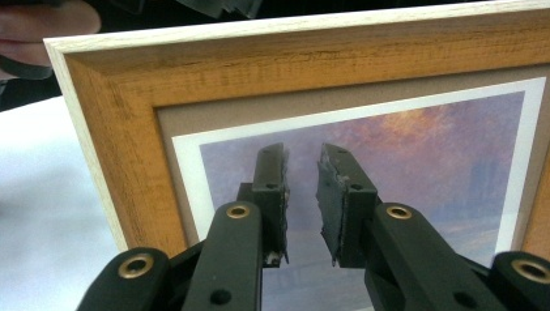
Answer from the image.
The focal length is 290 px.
the point at (243, 131) distance to camera	10.1 cm
farther one between the point at (256, 269) and the point at (154, 111)	the point at (154, 111)
the point at (406, 89) / the point at (243, 131) distance	6.4 cm
the point at (406, 89) camera range	10.7 cm
